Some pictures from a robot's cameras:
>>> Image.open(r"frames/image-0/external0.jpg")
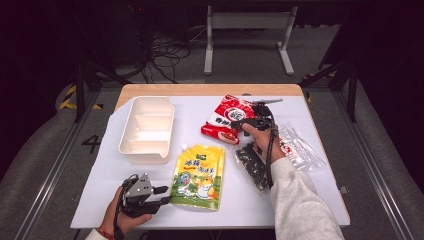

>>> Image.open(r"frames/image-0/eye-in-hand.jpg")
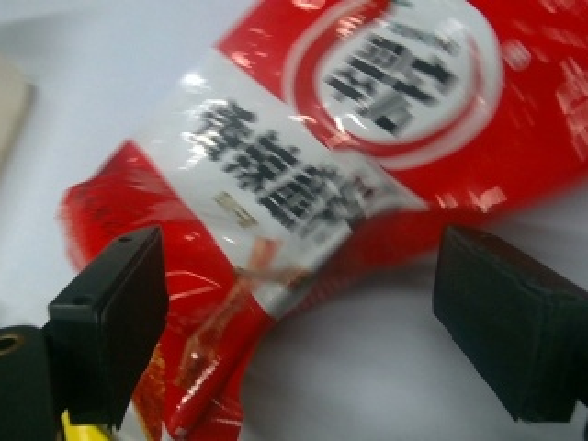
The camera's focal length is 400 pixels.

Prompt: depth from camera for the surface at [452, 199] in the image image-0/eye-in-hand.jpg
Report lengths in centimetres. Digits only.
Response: 10.3

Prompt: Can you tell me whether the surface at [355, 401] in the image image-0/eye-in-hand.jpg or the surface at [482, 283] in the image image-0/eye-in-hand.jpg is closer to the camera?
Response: surface at [482, 283] in the image image-0/eye-in-hand.jpg

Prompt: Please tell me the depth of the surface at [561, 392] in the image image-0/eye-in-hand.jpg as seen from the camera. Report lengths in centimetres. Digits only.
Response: 6.9

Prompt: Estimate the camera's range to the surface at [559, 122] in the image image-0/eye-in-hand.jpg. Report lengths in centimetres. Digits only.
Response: 11.6

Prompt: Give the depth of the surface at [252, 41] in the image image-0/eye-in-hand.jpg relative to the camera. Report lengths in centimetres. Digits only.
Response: 17.4

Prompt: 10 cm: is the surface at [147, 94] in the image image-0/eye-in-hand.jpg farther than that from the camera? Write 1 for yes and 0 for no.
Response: 1

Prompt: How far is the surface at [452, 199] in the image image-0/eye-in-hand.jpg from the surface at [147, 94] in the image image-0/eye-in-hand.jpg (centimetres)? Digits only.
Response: 16.6

